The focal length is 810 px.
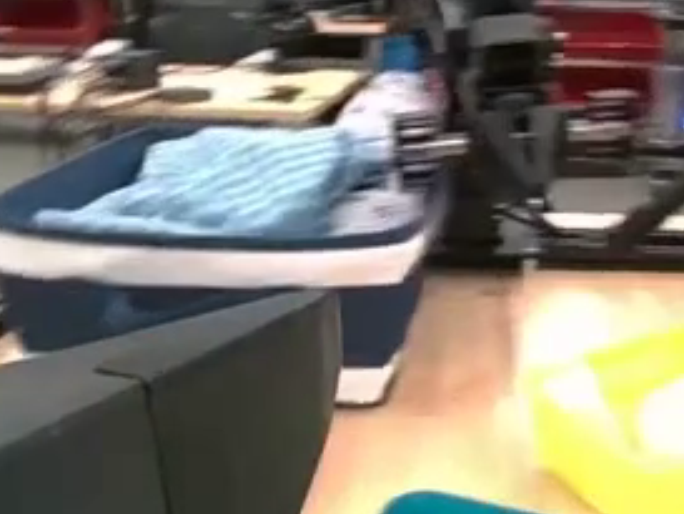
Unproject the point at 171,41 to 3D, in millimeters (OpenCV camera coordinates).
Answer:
(-569, -739, 2836)

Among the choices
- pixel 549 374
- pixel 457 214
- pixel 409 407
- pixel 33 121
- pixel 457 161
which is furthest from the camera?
pixel 33 121

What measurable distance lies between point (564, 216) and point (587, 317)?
208mm

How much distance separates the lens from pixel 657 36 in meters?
3.76

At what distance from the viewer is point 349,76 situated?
2.33m

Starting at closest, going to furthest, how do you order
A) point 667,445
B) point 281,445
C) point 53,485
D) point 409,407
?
point 53,485 → point 281,445 → point 667,445 → point 409,407

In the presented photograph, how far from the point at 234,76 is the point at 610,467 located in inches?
82.20

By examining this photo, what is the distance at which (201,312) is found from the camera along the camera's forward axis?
0.49m

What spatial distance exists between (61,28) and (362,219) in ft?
13.72

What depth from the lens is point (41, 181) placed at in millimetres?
640

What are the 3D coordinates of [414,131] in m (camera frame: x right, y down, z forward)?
(0.054, -0.092, 0.587)

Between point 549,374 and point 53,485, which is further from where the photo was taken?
point 549,374

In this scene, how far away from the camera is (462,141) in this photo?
0.58 meters

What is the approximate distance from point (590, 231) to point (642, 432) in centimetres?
38.5

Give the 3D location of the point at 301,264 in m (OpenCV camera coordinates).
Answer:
(-0.021, 0.004, 0.479)

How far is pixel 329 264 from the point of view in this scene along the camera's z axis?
1.568 feet

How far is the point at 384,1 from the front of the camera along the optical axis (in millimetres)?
4158

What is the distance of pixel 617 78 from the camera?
12.700ft

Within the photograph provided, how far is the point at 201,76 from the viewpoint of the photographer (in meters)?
2.35

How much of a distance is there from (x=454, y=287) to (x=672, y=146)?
11.568ft

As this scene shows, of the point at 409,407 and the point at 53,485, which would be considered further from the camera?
the point at 409,407

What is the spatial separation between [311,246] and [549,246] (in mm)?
357

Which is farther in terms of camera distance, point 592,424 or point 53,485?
point 592,424
